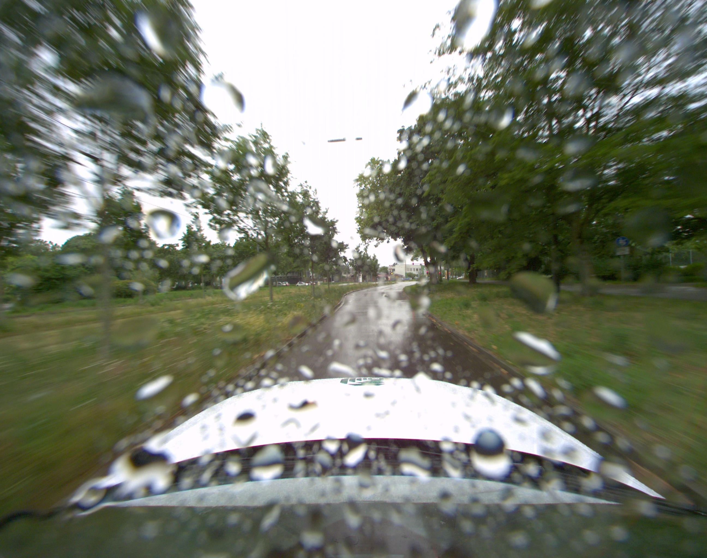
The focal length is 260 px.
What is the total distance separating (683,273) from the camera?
65.8 feet

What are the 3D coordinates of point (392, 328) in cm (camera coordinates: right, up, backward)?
(104, -154, -805)

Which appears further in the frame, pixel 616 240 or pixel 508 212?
pixel 616 240

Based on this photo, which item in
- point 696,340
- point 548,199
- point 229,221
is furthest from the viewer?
point 229,221

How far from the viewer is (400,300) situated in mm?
18496

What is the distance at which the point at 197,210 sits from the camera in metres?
4.37

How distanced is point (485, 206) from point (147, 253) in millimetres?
18573

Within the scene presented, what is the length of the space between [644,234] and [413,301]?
1657 centimetres

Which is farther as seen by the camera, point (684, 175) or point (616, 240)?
point (616, 240)

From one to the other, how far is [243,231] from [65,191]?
590 cm

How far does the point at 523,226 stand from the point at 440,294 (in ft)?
26.8

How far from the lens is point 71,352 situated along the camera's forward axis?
14.3ft

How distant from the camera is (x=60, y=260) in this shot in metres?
26.4

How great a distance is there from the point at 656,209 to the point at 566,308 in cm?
305

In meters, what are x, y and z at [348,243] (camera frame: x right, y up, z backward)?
(-0.84, 2.98, -23.84)

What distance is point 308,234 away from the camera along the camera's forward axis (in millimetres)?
16368

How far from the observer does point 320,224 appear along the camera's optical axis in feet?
52.6

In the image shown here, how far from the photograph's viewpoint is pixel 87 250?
40.4 meters

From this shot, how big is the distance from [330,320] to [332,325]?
0.90 metres

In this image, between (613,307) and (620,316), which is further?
(613,307)

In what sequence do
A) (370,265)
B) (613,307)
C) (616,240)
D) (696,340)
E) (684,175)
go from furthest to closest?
1. (370,265)
2. (616,240)
3. (613,307)
4. (684,175)
5. (696,340)

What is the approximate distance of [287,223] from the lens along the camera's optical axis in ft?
35.1

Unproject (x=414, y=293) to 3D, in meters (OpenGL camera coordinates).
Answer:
(4.82, -1.38, -22.68)
